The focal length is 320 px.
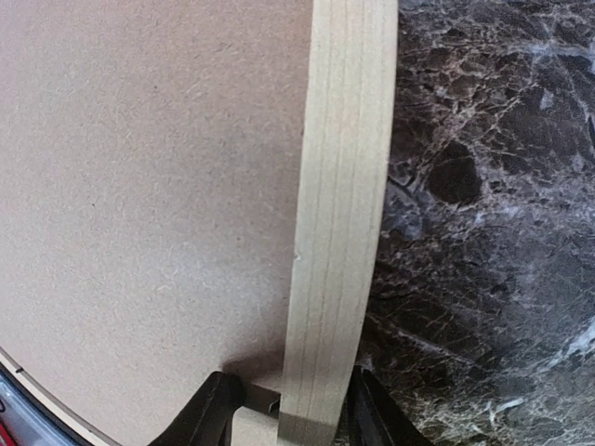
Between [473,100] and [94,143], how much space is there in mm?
119

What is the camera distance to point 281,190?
76mm

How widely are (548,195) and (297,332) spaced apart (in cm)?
8.1

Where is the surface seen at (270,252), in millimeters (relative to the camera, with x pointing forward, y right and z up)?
(81, -5, -7)

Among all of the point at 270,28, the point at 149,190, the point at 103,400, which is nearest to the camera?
the point at 270,28

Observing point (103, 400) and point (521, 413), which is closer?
point (521, 413)

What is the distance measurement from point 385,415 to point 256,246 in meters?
0.05

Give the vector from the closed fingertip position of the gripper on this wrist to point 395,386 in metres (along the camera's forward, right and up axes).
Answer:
(0.005, 0.037, -0.006)

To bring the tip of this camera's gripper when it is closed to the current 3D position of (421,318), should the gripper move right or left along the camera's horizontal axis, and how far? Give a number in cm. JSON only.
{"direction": "right", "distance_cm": 4.1}

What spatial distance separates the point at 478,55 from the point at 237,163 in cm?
7.3

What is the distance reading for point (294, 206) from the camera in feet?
0.25

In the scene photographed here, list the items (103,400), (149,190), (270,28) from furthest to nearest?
(103,400) > (149,190) > (270,28)

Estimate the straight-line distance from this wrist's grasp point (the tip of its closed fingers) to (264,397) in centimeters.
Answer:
1.0

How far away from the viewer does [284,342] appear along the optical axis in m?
0.09

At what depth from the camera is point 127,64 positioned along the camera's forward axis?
0.08 metres

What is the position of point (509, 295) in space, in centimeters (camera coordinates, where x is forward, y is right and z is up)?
(8.0, 6.7, -2.2)

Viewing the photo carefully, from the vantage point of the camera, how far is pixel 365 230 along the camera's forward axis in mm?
65

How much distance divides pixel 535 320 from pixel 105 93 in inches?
6.23

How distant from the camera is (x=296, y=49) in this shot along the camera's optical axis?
2.64 inches

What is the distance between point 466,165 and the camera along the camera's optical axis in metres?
0.08

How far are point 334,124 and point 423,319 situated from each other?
66 mm

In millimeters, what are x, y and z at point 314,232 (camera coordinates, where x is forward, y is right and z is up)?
(69, 6, -2)

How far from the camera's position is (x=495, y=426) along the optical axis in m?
0.09

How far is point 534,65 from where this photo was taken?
6.4 cm

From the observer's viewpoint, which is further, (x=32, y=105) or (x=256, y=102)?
(x=32, y=105)

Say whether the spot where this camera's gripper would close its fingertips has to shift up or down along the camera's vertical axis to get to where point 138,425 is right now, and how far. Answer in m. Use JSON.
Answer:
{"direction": "down", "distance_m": 0.048}

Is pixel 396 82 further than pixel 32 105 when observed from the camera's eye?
No
